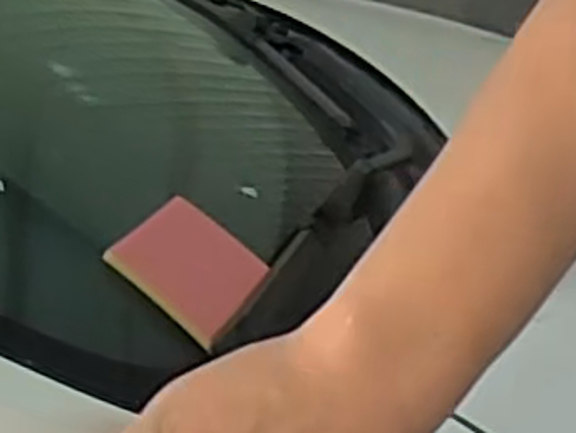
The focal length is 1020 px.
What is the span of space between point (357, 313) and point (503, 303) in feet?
0.167

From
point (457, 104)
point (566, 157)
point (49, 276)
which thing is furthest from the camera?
point (457, 104)

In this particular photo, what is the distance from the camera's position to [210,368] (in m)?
0.390

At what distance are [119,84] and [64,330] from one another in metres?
0.282

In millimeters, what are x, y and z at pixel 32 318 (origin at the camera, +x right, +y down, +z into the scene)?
(-234, 93, 918)

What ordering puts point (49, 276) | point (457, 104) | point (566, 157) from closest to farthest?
point (566, 157) < point (49, 276) < point (457, 104)

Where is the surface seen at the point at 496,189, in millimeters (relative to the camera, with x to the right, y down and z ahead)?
(72, -9, 364)

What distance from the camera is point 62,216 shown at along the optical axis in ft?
3.062

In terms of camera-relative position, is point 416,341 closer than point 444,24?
Yes

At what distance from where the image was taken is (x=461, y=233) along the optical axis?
367 mm

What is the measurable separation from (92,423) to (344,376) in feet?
0.333

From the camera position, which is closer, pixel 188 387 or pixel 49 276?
pixel 188 387

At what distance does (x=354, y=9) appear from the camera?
5.635ft

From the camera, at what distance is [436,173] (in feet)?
1.287

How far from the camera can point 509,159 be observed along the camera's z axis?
360mm

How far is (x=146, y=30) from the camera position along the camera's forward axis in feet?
3.683

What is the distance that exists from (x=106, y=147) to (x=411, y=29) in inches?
32.68

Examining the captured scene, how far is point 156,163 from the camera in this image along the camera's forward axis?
1.044 m

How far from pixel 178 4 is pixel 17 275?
47.6 cm

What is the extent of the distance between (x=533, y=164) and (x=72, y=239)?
0.640 metres

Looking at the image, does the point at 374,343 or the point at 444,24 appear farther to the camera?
the point at 444,24

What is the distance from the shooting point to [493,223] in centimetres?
36.5

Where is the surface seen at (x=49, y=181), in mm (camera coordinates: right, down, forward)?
(-225, -34, 952)
